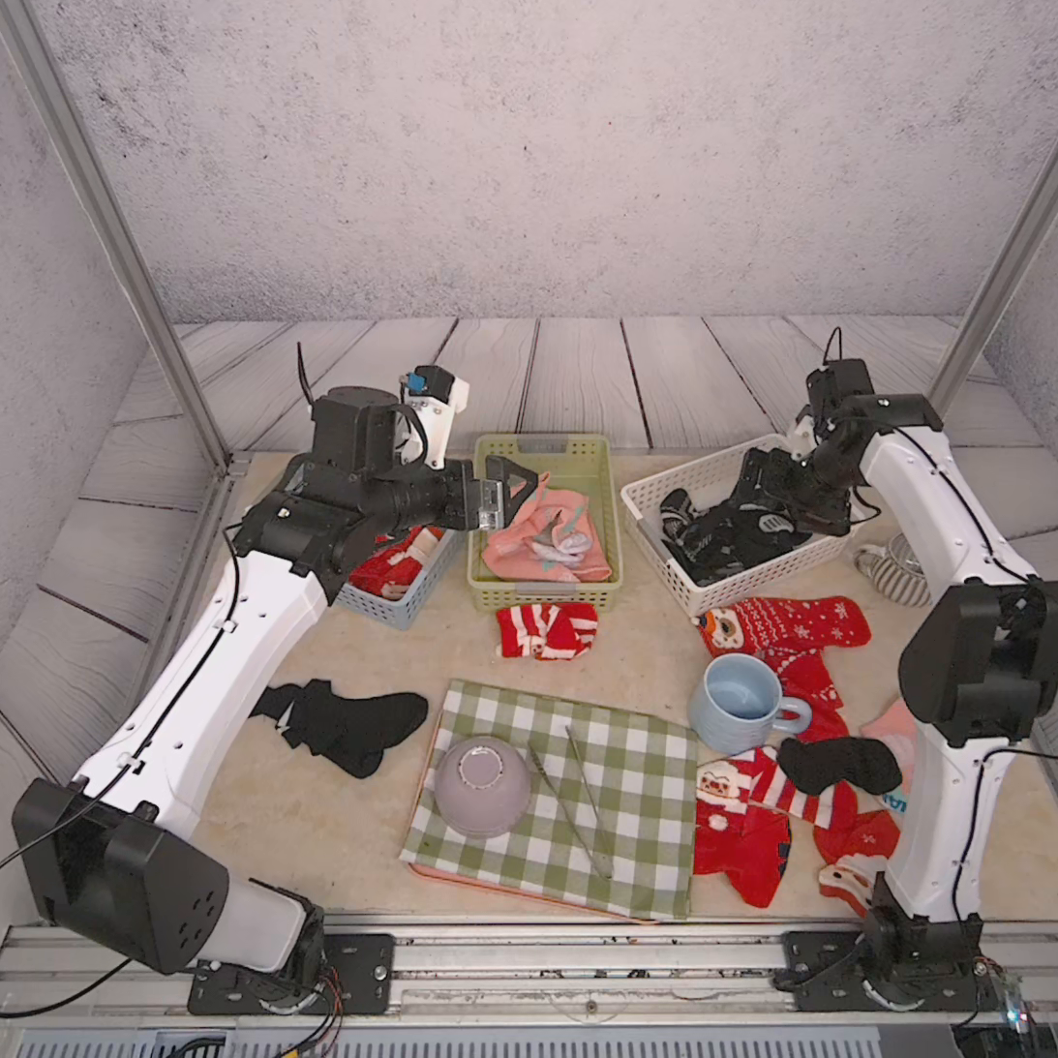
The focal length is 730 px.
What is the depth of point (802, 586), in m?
1.06
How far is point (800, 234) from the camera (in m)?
0.98
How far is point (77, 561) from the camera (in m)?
0.89
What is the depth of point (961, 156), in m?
0.91
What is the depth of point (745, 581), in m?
1.01
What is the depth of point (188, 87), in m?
0.84
